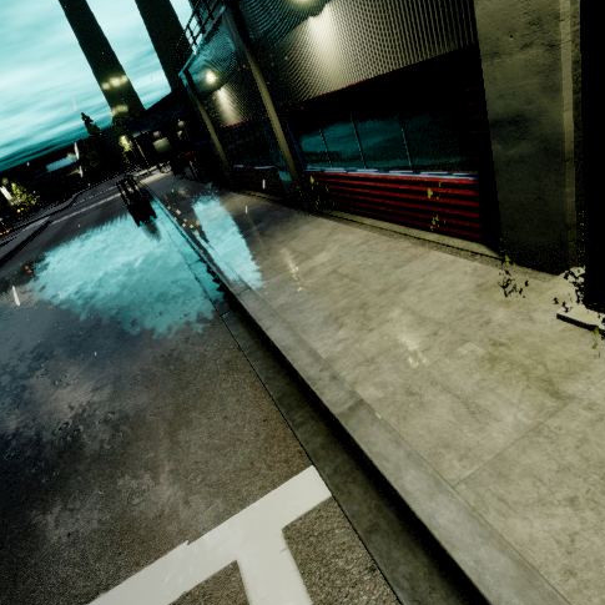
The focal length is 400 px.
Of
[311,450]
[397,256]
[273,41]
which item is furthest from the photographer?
[273,41]

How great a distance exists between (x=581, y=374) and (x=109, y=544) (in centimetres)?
458

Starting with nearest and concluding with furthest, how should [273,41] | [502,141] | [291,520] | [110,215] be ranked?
[291,520] < [502,141] < [273,41] < [110,215]

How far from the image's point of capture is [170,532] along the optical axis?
370 cm

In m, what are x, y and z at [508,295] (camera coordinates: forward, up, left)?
(4.56, 0.08, -2.34)

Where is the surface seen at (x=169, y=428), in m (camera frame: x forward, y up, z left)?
(5.07, -1.62, 1.72)

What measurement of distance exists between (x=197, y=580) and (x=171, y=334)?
16.1 ft

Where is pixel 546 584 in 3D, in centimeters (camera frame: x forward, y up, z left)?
(219, -156, -135)

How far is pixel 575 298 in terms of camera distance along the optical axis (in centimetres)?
400

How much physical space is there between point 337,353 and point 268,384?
984 mm

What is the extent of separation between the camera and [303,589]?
2.87 meters

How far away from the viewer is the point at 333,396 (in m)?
4.09

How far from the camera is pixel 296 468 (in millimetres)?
3831

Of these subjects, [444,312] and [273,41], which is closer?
[444,312]

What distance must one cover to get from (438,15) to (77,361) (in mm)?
8335

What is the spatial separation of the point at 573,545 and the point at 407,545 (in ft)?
3.35

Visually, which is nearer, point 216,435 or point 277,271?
point 216,435

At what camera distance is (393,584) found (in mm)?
2637

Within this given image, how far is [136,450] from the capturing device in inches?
193

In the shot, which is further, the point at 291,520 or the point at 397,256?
the point at 397,256

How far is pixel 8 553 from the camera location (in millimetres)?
4182

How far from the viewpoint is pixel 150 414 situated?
5489mm

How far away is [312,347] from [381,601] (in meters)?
2.82
